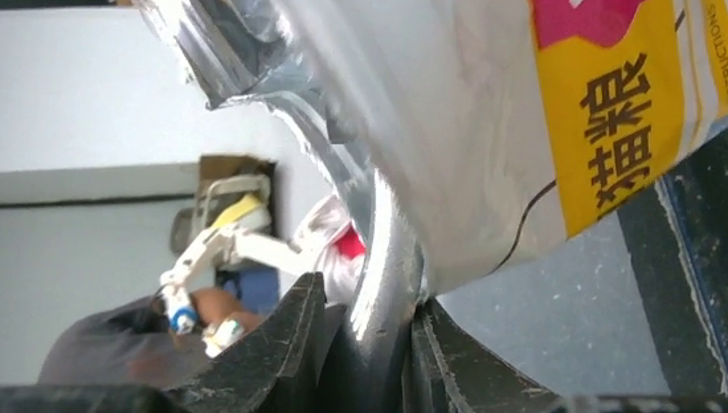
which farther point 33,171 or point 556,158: point 33,171
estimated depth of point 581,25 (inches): 4.1
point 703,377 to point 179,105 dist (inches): 106.7
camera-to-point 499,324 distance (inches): 22.6
